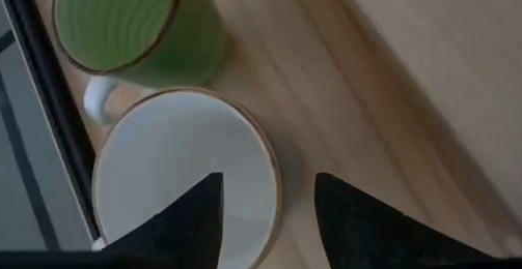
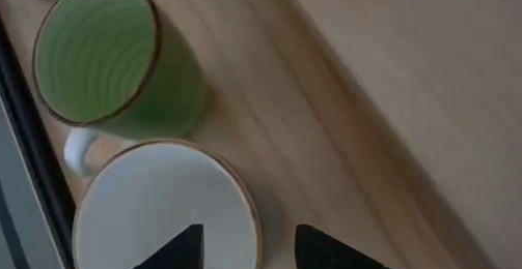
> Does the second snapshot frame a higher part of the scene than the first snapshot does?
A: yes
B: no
A
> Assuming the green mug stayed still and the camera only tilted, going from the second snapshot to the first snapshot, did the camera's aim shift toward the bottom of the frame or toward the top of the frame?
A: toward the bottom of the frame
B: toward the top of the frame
A
